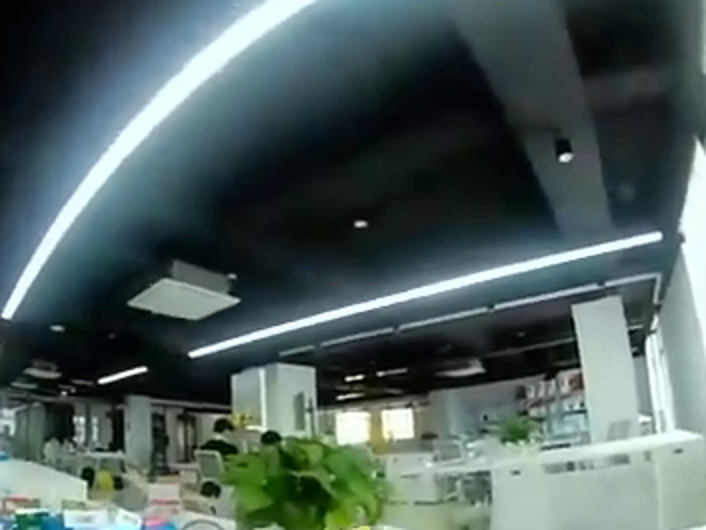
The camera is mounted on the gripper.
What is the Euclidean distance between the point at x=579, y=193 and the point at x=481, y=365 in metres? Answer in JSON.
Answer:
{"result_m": 2.54}
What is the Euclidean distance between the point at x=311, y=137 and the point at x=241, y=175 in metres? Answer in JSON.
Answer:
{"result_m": 0.60}
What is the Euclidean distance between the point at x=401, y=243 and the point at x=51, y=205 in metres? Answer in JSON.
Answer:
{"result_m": 3.01}
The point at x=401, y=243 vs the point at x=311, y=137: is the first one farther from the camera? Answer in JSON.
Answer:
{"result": true}
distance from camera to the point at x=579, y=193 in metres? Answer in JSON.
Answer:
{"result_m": 2.91}
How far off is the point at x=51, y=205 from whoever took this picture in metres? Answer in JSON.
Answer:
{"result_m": 2.80}
